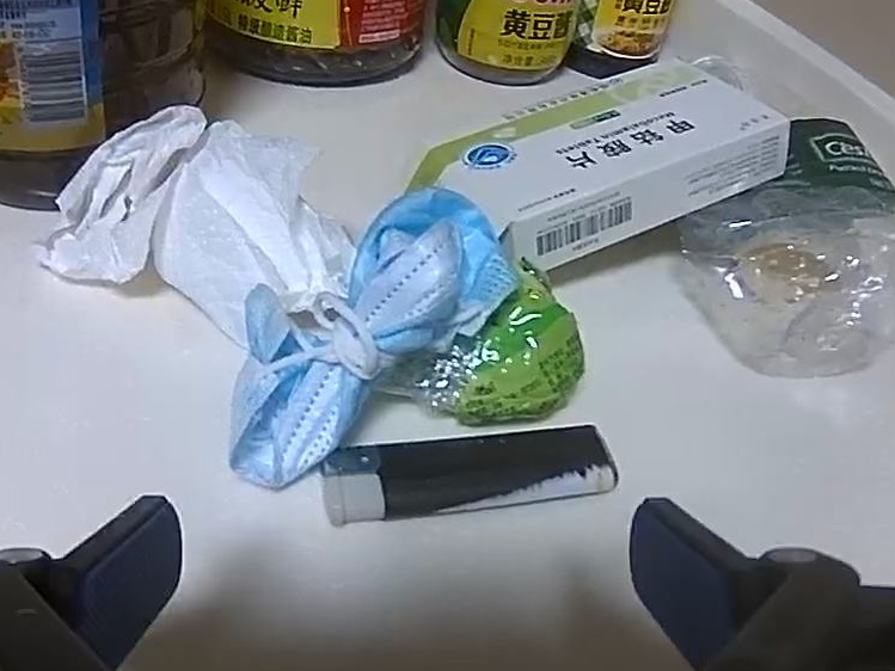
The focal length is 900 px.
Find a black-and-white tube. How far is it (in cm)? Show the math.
Position in the image: (469, 490)
Endpoints: (464, 436), (471, 513)
Size in pixels = sqrt((471 - 464)^2 + (513 - 436)^2) = 77 px
Actual size ≈ 2.2 cm
Depth = focal length * actual size / size in pixels = 900 * 2.2 / 77 = 25.7 cm
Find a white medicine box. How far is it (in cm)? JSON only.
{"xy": [624, 173], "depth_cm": 29.0}
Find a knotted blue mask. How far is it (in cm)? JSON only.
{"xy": [355, 334], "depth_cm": 22.2}
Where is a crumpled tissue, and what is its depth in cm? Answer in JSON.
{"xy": [194, 215], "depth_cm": 26.5}
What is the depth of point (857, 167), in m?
0.319
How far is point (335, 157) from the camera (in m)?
0.364
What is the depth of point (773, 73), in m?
0.426
